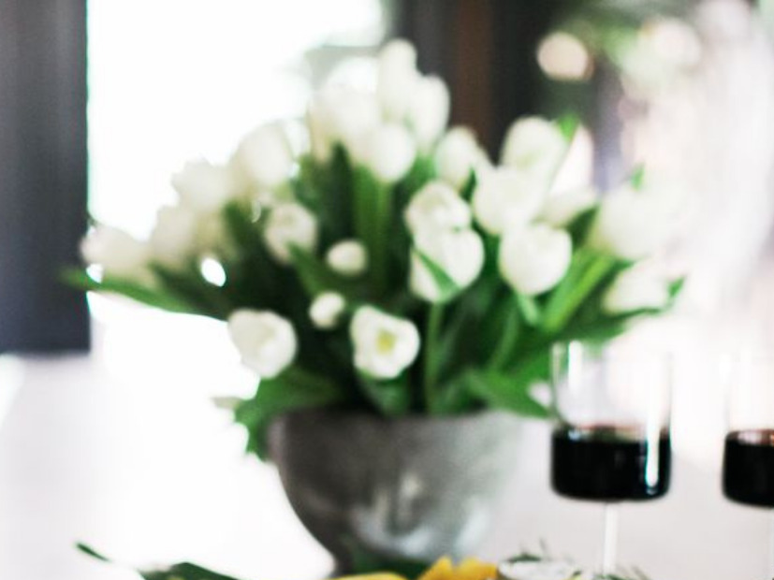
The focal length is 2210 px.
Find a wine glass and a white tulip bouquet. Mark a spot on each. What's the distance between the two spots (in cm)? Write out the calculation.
Wine glass: pixel (609, 429), depth ~ 165.1 cm
White tulip bouquet: pixel (390, 255), depth ~ 170.2 cm
Gap across the image ~ 21.4 cm
Depth gap = 170.2 - 165.1 = 5.1 cm
Straight-line distance = sqrt(gap across the image**2 + depth gap**2) = sqrt(21.4**2 + 5.1**2) = 22.0 cm
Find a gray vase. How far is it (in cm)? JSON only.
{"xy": [394, 481], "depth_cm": 171.2}
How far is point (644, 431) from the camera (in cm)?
162.9
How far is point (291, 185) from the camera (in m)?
1.727
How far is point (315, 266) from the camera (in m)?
1.675
